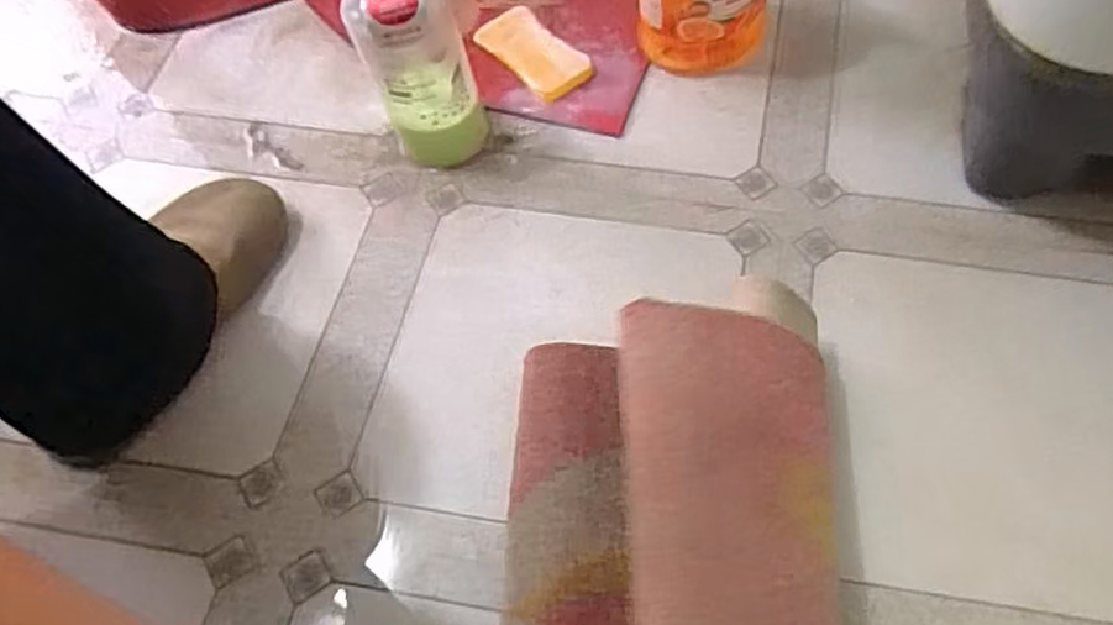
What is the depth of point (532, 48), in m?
0.727
